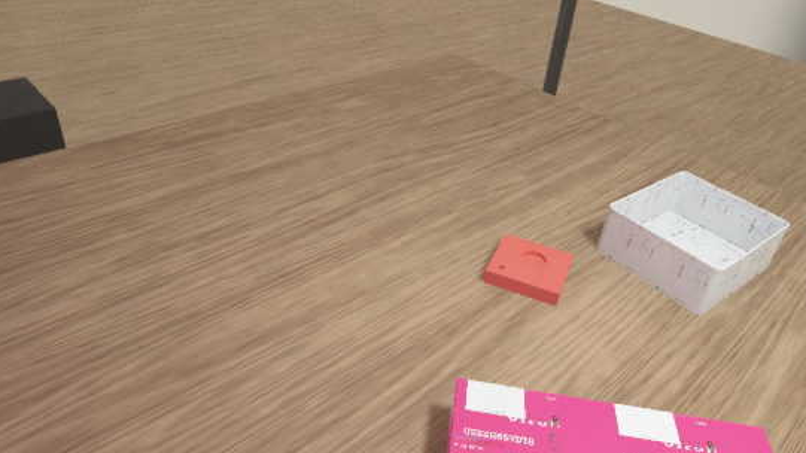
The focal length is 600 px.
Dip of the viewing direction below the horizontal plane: 35 degrees
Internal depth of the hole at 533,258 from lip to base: 5 millimeters
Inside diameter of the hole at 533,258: 28 millimeters
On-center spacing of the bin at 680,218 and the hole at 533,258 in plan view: 194 millimeters
